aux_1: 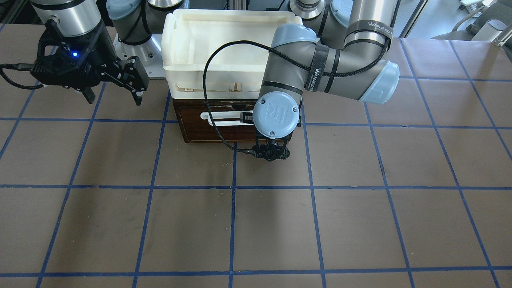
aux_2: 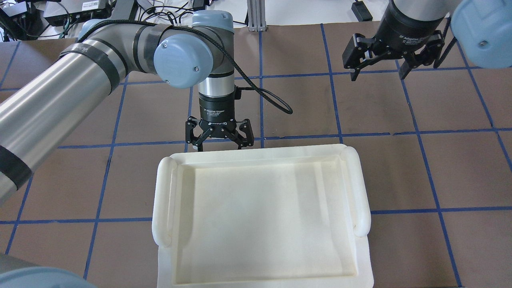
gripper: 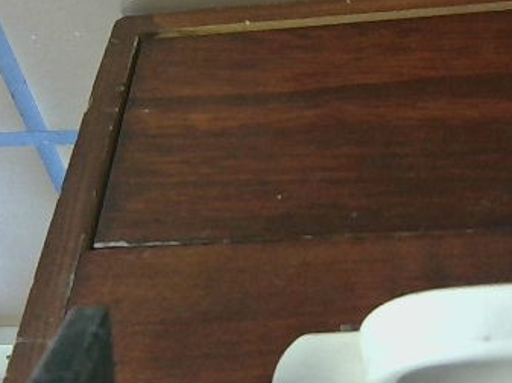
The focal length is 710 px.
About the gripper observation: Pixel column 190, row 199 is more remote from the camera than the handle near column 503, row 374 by 62 mm.
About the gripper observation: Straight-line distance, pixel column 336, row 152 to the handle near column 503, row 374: 90 mm.
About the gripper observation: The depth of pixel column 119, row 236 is 217 mm.
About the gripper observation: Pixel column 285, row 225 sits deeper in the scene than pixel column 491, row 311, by 60 mm.
